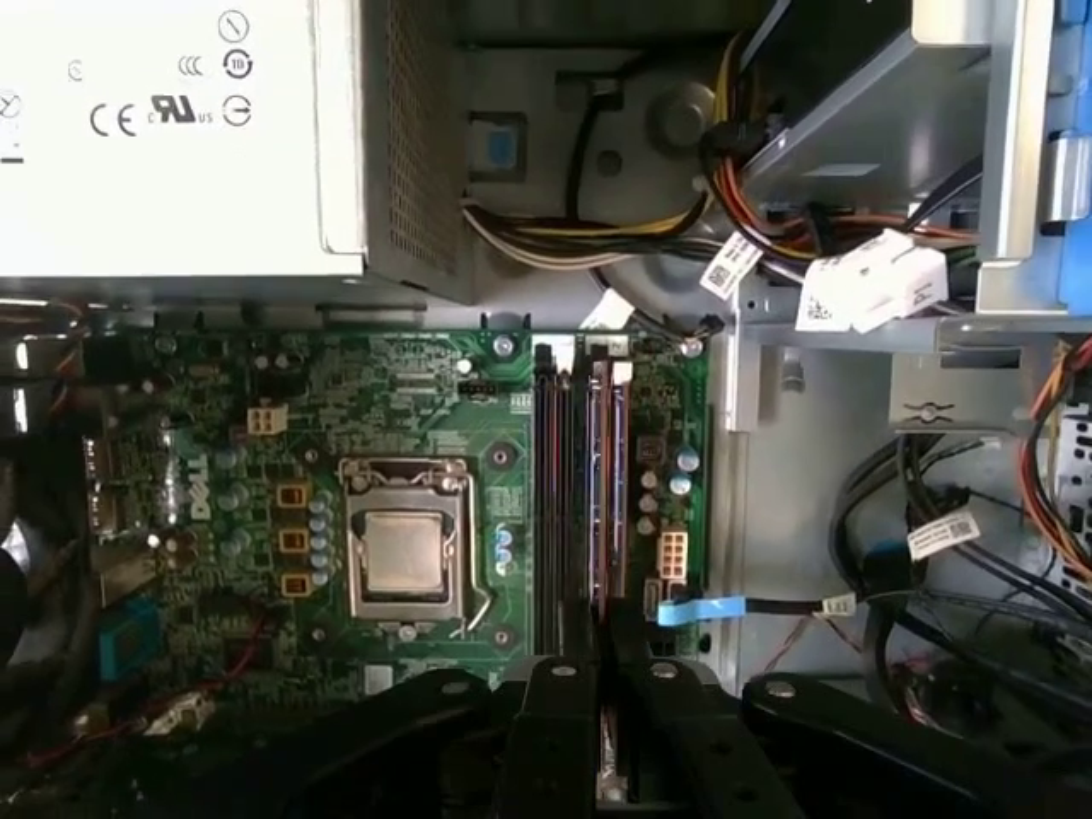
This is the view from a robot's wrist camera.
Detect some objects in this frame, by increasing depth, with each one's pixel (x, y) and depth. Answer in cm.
- silver power supply unit: [249, 142], 11.5 cm
- multicolored wire bundle: [1041, 509], 23.6 cm
- multicolored wire bundle: [569, 243], 25.4 cm
- black cable bundle: [901, 459], 25.7 cm
- silver CPU processor: [413, 545], 26.6 cm
- green motherboard: [326, 517], 26.8 cm

